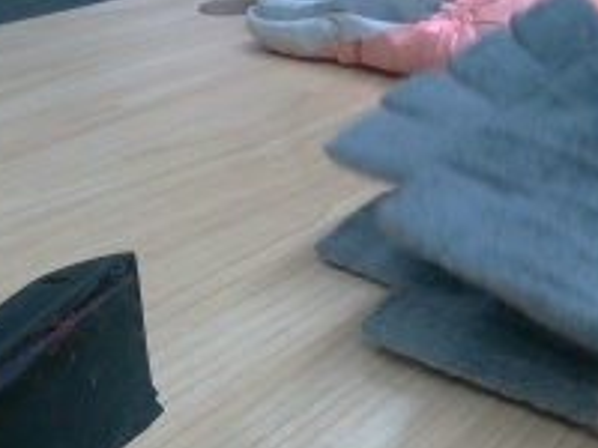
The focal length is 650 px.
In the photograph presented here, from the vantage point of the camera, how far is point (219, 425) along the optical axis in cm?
16.5

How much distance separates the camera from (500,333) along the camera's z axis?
168 mm

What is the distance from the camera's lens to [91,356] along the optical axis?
8.0 centimetres

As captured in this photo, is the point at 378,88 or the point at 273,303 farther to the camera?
the point at 378,88

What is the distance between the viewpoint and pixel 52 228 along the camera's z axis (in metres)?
0.25

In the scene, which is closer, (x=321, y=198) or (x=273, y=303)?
(x=273, y=303)

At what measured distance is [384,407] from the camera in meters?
0.16

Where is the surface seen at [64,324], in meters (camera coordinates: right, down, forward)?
(-0.026, 0.011, 0.077)

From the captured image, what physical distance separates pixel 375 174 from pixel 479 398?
6.6 cm

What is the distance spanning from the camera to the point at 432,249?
0.493 ft

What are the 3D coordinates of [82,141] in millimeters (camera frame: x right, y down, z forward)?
(-96, -36, 312)

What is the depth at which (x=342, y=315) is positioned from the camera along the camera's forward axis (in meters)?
0.19

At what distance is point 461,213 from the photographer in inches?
6.03

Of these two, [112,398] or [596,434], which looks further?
[596,434]

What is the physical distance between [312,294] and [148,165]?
0.12 meters

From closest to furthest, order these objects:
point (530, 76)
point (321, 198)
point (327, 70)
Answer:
point (530, 76), point (321, 198), point (327, 70)

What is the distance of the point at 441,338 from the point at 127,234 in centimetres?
12.5

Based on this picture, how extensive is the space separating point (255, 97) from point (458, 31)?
0.351 feet

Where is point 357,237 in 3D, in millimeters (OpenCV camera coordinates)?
(20, 5, 217)

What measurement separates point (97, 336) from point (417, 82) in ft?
0.42

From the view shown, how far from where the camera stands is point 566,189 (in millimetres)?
150

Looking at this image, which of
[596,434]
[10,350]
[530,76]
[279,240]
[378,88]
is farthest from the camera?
[378,88]

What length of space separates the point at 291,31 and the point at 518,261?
262 mm
